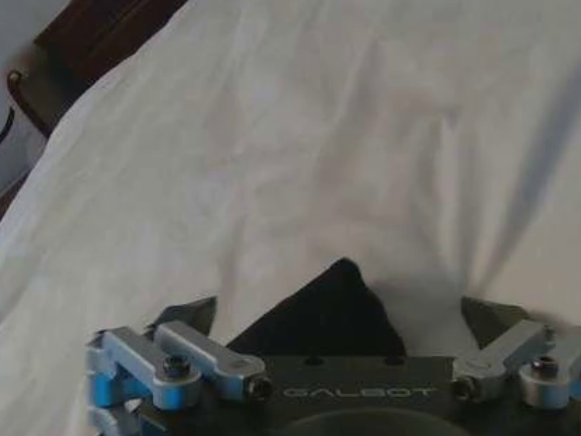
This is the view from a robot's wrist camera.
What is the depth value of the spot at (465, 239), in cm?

21cm

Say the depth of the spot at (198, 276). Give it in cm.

36cm

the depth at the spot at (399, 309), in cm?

21cm

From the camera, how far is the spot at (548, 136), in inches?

8in

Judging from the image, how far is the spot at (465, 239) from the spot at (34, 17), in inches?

142in

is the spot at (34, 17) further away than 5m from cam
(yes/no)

No

